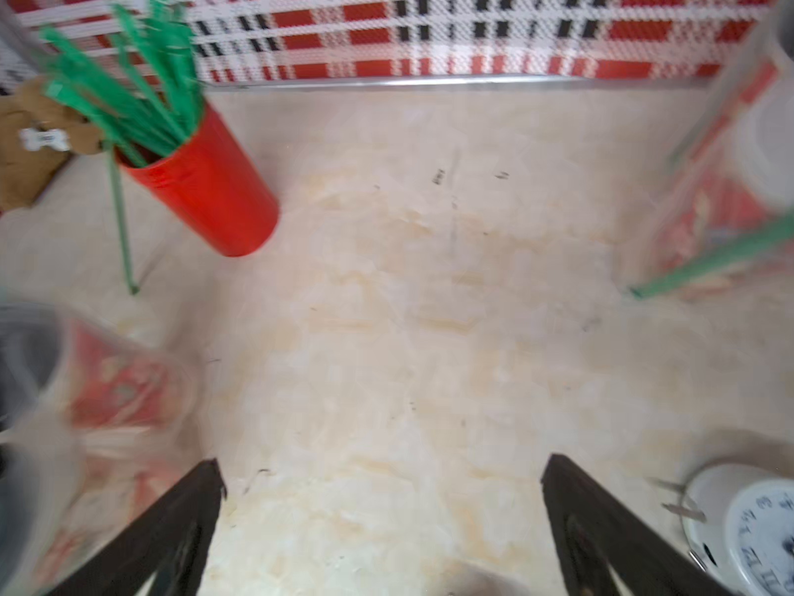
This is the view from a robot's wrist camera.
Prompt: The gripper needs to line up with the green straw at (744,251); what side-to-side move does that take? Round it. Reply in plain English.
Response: The left-right offset of the green straw at (744,251) with respect to the end effector is 23 cm right.

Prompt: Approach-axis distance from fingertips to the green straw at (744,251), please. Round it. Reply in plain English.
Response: Depth-wise, along the approach, the green straw at (744,251) lies in front of the fingers by 14 cm.

